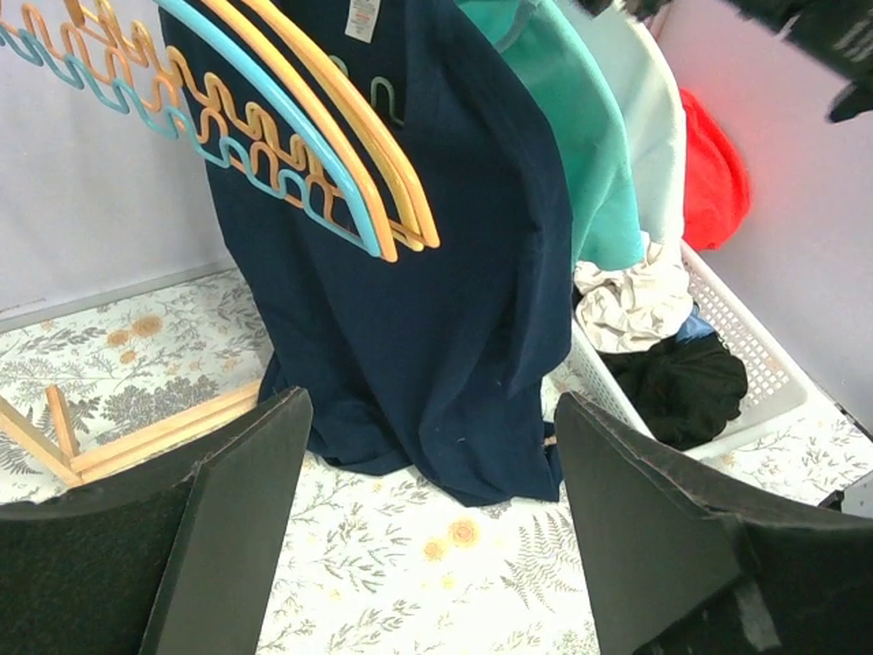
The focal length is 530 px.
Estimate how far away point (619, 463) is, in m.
0.101
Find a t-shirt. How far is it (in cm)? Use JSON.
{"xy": [423, 354], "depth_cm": 54.4}
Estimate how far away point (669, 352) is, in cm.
73.7
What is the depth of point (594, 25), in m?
0.429
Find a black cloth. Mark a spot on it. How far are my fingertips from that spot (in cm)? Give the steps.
Where the fingertips would meet: at (427, 401), depth ~ 14.9 cm
Black cloth: at (686, 388), depth ~ 67.4 cm
Ahead = object depth - fingertip depth = 67.4 - 14.9 = 52.5 cm
Right of the fingertips ~ 31.8 cm
Down from the fingertips ~ 4.9 cm
Total distance = sqrt(ahead**2 + right**2 + down**2) = sqrt(52.5**2 + 31.8**2 + 4.9**2) = 61.6 cm
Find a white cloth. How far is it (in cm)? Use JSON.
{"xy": [632, 307], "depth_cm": 75.4}
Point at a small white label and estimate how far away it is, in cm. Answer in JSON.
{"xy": [364, 26], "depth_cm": 37.7}
